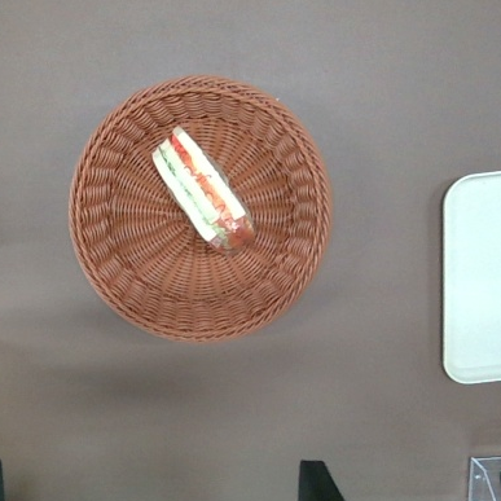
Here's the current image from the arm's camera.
If you moved each item into the custom-cut foam slot meant for the other, which would drop in easily, the sandwich or the basket seen at (126, 249)? the sandwich
With a single light equally far from each, which of the basket seen at (126, 249) or the sandwich would shade a bigger patch of the surface behind it? the basket
If this photo were rotated a quarter turn clockwise, which part would the basket seen at (126, 249) end up in, top or bottom? top
Would a small pan to the right move the basket seen at (126, 249) closer to the edge of the picture? yes
